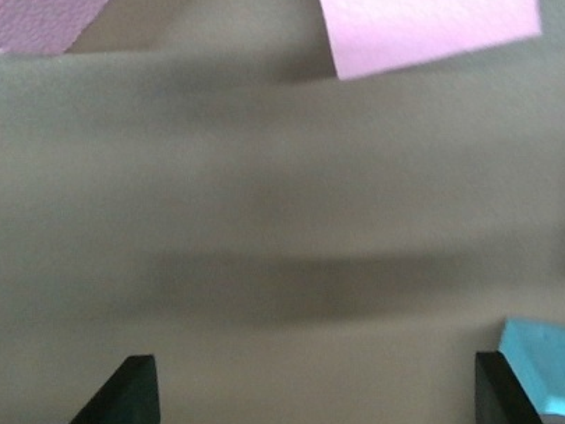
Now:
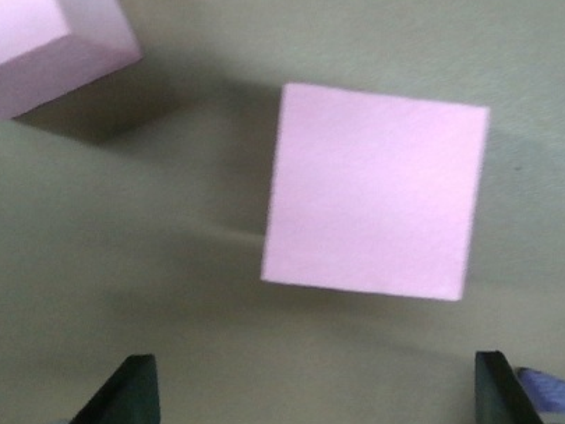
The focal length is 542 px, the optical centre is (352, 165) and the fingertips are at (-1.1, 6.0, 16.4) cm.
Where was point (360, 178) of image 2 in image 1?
out of view
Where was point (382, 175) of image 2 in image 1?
out of view
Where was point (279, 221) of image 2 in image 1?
[334, 15]
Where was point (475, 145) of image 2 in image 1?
out of view
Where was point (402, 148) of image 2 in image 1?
out of view
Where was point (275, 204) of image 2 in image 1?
[324, 0]
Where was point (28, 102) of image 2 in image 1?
[72, 24]
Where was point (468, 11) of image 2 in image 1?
out of view
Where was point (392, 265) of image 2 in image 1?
[461, 21]
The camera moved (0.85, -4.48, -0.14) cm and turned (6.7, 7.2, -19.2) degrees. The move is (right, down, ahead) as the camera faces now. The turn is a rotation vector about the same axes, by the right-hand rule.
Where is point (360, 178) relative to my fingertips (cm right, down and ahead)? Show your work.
In image 1: out of view, so can't triangulate
Depth ≈ 16.2 cm
Right of the camera = (x − centre x) × depth ÷ focal length = (360 − 352) × 16.2 ÷ 542 = 0.2 cm
Down from the camera = (y − centre y) × depth ÷ focal length = (178 − 165) × 16.2 ÷ 542 = 0.4 cm
Offset = (right, down, depth) − fingertips = (0.2, 0.4, 16.2) − (-1.1, 6.0, 16.4) = (1.3, -5.6, -0.2) cm
If I closed now, would that point be between the fingertips? no
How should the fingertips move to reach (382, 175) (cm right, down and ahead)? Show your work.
In image 1: out of view, so can't triangulate
Depth ≈ 16.2 cm
Right of the camera = (x − centre x) × depth ÷ focal length = (382 − 352) × 16.2 ÷ 542 = 0.9 cm
Down from the camera = (y − centre y) × depth ÷ focal length = (175 − 165) × 16.2 ÷ 542 = 0.3 cm
Offset = (right, down, depth) − fingertips = (0.9, 0.3, 16.2) − (-1.1, 6.0, 16.4) = (2.0, -5.7, -0.2) cm
If I closed now, would that point be between the fingertips? no
